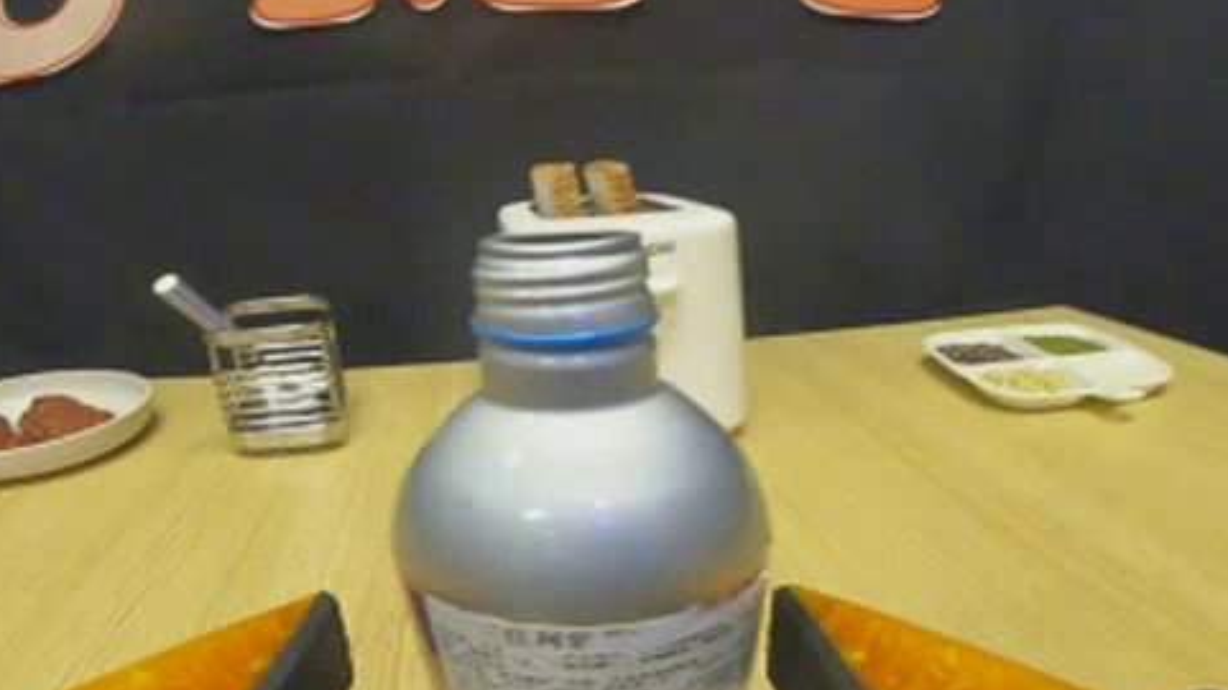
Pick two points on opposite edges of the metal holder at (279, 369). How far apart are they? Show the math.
Real span: about 8.1 cm
Opposite edges: (218, 386), (341, 363)
Span in pixels = sqrt((341 - 218)^2 + (386 - 363)^2) = 125 px
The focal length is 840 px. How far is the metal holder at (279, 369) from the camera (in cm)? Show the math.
Depth = focal length * real span / span in pixels = 840 * 8.1 / 125 = 54.4 cm
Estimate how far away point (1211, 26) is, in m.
0.711
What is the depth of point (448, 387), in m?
0.641
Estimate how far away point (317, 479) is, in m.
0.474
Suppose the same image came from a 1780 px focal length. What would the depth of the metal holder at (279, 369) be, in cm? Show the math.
Depth = focal length * real span / span in pixels = 1780 * 8.1 / 125 = 115.3 cm
